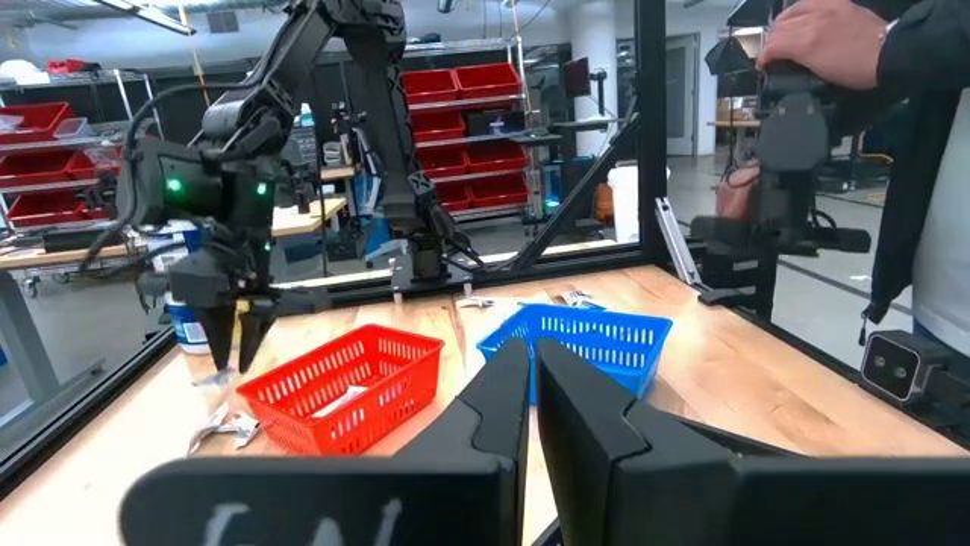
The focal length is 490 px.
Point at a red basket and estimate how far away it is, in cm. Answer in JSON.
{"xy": [382, 358], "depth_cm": 50.9}
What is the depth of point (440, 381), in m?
0.505
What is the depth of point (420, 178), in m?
0.711
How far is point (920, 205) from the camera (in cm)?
40.7
